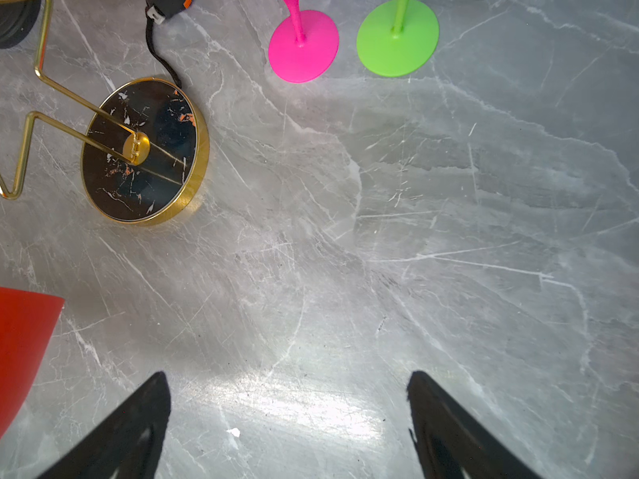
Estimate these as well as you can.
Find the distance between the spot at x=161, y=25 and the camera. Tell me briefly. Roughly 12.0 inches from the viewpoint.
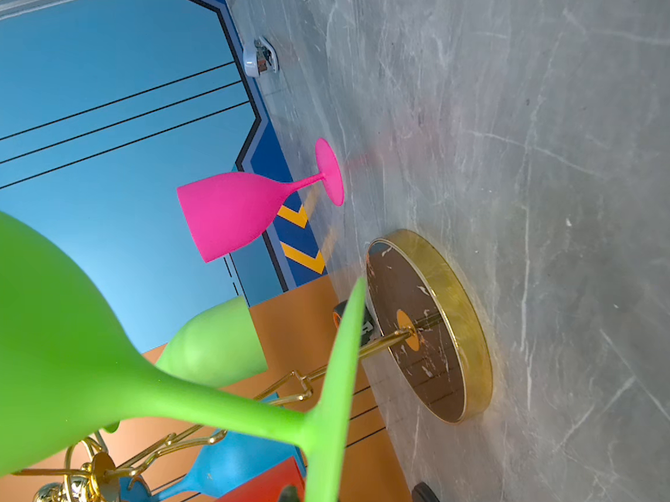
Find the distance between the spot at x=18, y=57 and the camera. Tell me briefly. Roughly 25.9 inches from the viewpoint.
